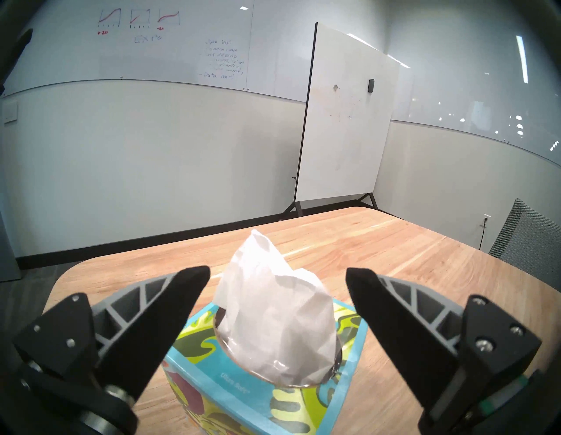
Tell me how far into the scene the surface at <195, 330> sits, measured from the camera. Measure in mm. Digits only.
132
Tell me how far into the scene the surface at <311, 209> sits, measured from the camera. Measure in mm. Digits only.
2538
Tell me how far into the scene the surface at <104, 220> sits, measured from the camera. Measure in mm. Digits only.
1391
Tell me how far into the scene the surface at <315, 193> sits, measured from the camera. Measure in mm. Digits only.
2098
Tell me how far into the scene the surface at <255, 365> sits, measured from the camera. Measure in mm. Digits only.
109
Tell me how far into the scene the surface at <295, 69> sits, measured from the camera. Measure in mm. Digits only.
1760
